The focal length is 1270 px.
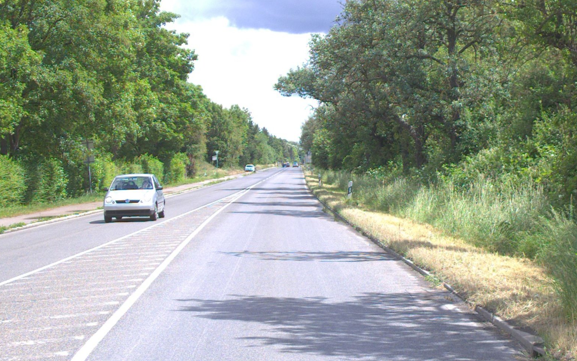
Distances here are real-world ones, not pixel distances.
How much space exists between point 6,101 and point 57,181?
1160cm

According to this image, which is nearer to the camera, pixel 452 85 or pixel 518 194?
pixel 518 194

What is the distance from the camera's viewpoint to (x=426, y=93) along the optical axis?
45220 mm

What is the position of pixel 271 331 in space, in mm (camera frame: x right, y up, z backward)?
(-162, -1434, -12225)

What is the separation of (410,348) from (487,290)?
13.1 ft

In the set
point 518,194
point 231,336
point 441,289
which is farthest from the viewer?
point 518,194

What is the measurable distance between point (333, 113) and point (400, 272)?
55.7 meters

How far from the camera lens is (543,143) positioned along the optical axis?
100ft

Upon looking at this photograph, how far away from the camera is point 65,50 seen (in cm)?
5479

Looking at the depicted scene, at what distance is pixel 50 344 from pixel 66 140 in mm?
45770

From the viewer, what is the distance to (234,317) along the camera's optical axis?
13.4m

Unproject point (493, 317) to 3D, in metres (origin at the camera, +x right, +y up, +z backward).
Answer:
(2.16, -1.43, -13.46)

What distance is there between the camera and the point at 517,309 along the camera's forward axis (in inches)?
505

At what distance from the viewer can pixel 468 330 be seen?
12.5 meters

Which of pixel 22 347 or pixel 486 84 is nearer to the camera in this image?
pixel 22 347

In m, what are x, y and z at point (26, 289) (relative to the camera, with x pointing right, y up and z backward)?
(-3.39, -1.39, -16.43)

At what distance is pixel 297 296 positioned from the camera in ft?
51.3

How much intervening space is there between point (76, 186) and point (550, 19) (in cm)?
4225

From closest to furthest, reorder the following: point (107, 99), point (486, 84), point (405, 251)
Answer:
point (405, 251) → point (486, 84) → point (107, 99)

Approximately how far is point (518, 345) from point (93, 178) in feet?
188

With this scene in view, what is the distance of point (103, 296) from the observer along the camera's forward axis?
50.7 ft

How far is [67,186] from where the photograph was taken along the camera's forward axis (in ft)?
195

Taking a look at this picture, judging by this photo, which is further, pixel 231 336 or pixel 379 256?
pixel 379 256
